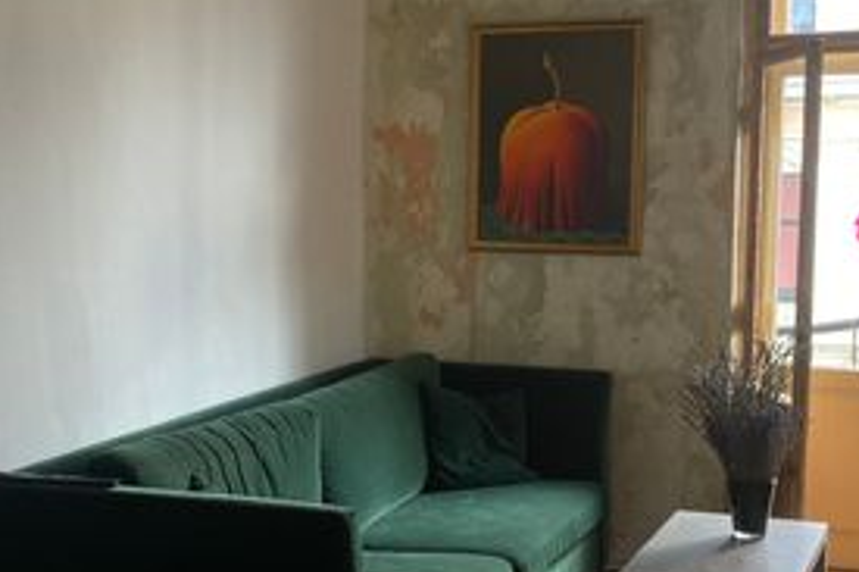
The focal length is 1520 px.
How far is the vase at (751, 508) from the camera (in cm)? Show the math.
Endpoints: (751, 477), (751, 540)
Real size ≈ 17.6 cm
Apparent size = 540 - 477 = 63 px
Distance = focal length * real size / apparent size = 1520 * 17.6 / 63 = 424.6 cm
